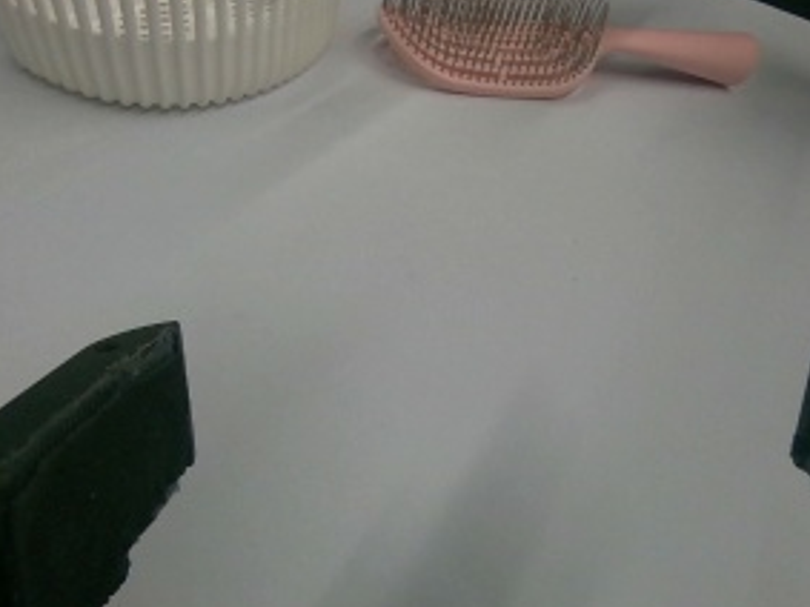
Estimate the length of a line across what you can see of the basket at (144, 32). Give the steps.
Physical span ≈ 12.6 cm
Edges: (4, 34), (330, 34)
Span in pixels = 330 - 4 = 326 px
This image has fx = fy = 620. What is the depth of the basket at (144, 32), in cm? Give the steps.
Distance from the camera = focal length * physical span / span in pixels = 620 * 12.6 / 326 = 24.0 cm
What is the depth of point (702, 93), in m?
0.365
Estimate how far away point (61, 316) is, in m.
0.179
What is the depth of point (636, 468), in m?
0.183
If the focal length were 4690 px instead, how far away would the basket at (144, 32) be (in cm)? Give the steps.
Distance from the camera = focal length * physical span / span in pixels = 4690 * 12.6 / 326 = 181.3 cm
